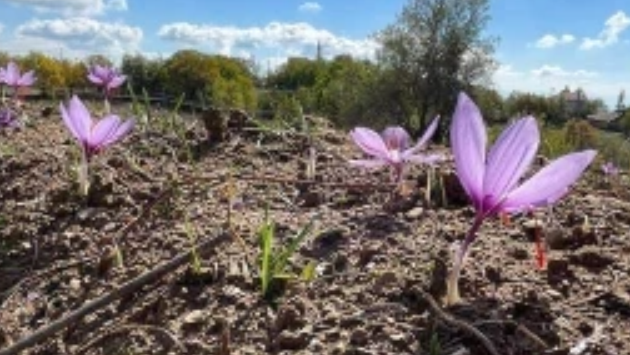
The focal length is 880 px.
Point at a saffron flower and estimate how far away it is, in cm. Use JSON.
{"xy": [503, 173], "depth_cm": 30.0}
